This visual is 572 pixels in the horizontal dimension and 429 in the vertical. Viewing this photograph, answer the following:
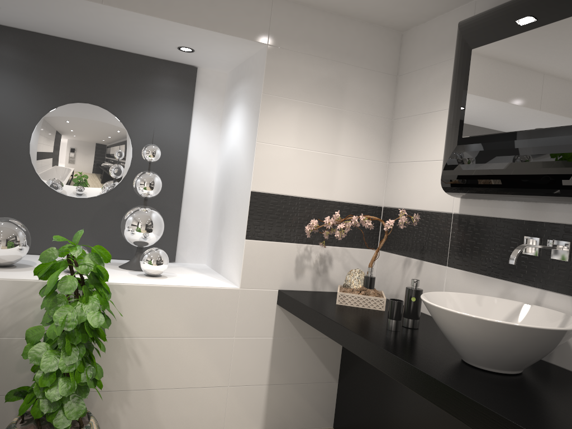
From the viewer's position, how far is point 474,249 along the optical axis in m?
2.41

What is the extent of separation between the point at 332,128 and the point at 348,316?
117 cm

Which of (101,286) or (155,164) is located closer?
(101,286)

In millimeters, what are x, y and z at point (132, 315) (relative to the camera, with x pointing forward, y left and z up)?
(2597, 804, -614)

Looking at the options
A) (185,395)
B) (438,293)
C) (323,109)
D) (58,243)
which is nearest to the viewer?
(438,293)

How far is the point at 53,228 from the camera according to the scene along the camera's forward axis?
3.18 metres

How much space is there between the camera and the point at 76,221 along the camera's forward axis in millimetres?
3233

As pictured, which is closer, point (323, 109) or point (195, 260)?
point (323, 109)

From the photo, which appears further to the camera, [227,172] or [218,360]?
[227,172]

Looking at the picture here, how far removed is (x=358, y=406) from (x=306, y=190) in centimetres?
128

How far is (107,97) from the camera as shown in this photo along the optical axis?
3.28 metres

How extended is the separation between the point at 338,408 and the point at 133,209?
175cm

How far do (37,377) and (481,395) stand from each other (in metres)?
1.78

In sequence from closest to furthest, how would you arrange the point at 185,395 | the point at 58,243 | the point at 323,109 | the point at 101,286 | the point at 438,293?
the point at 438,293 → the point at 101,286 → the point at 185,395 → the point at 323,109 → the point at 58,243

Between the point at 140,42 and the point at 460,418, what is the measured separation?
2.69 metres

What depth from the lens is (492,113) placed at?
2.05 meters

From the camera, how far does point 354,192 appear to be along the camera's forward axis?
3080mm

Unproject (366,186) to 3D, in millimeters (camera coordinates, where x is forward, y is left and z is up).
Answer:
(3112, -507, 75)

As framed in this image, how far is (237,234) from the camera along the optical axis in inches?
117

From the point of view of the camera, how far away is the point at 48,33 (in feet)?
10.2

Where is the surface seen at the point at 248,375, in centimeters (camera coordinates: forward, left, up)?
(286, 22, -102)

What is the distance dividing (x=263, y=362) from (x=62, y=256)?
1.27 metres

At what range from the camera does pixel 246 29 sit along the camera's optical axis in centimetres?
278
